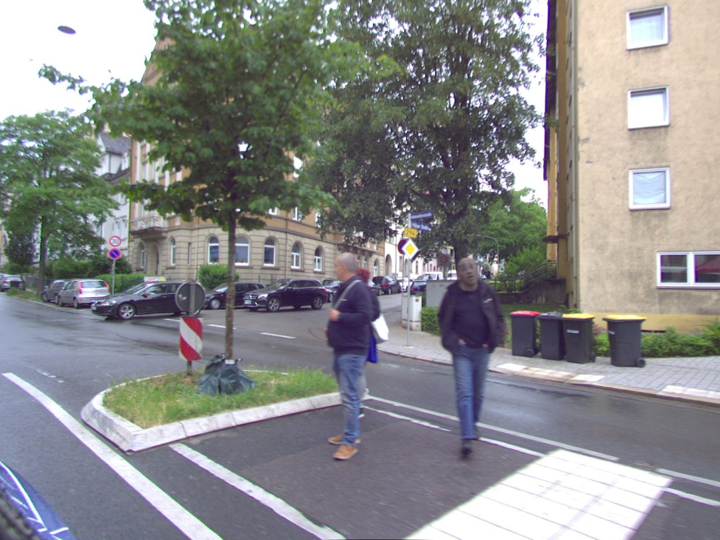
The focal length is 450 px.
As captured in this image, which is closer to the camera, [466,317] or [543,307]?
[466,317]

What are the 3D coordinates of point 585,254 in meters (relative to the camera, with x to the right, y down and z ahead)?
(7.89, -0.53, 15.38)

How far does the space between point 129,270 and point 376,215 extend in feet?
94.0

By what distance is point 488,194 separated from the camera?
16.0m

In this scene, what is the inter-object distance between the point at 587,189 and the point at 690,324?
5.37 meters

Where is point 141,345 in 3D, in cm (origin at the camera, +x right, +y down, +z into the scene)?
(-532, 180, 1121)

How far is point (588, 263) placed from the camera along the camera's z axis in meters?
15.3

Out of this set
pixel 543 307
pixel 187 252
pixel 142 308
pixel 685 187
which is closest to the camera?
pixel 685 187

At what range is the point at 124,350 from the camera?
32.9 ft

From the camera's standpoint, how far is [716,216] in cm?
1396

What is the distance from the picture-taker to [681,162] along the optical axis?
14410 mm

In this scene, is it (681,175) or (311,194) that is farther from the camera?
(681,175)

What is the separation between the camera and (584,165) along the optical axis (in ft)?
50.9

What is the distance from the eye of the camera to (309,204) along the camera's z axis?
5614mm

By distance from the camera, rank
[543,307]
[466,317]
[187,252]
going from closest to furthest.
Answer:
[466,317] < [543,307] < [187,252]

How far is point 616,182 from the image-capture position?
49.5ft

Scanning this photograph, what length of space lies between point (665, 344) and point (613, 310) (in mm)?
4685

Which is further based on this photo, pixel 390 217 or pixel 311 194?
pixel 390 217

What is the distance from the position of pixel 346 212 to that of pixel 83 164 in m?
30.1

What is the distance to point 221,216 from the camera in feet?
19.4

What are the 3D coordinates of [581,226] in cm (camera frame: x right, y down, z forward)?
(778, -148, 1545)

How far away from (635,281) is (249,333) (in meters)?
12.9

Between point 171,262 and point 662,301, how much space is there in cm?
3064
